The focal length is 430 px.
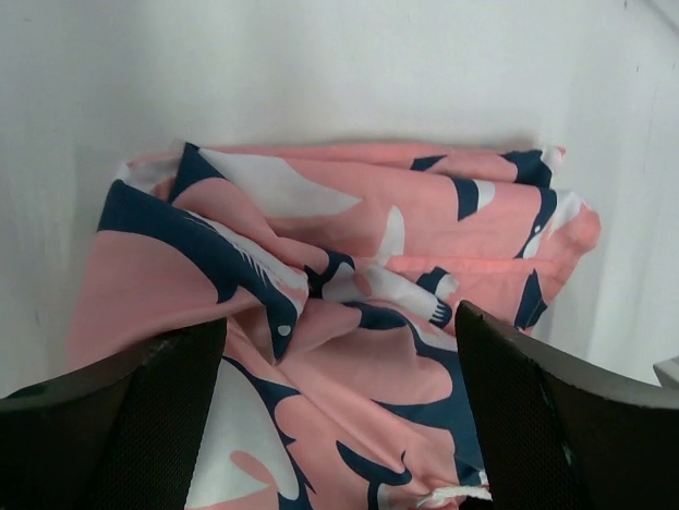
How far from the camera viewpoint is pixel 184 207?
0.426ft

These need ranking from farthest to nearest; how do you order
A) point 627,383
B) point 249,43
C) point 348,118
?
point 348,118 → point 249,43 → point 627,383

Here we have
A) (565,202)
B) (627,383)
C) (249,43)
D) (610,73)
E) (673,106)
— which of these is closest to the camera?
(627,383)

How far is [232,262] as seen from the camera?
0.388 ft

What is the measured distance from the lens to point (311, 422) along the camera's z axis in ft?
0.541

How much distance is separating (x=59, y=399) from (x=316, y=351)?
3.80 inches

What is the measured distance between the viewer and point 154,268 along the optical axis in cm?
11.4

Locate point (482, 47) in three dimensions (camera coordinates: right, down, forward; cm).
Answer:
(6.9, -10.1, 20.7)

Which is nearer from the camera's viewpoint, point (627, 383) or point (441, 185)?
point (627, 383)

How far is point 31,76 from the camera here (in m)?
0.113

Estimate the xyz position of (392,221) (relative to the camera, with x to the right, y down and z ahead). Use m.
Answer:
(0.021, -0.013, 0.170)

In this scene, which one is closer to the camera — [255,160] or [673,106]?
[255,160]

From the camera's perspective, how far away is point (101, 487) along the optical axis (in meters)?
0.075

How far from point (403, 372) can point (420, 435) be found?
0.034 meters

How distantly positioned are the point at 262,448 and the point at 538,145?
220 millimetres

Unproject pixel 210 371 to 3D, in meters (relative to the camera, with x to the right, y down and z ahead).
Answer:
(-0.041, 0.037, 0.134)

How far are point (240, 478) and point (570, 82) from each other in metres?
0.277

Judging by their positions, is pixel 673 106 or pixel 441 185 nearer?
pixel 441 185

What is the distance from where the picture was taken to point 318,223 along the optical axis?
0.514 ft

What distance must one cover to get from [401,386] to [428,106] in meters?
0.124

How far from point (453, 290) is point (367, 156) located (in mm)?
80

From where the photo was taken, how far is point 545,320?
0.292 metres

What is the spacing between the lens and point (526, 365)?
0.297ft
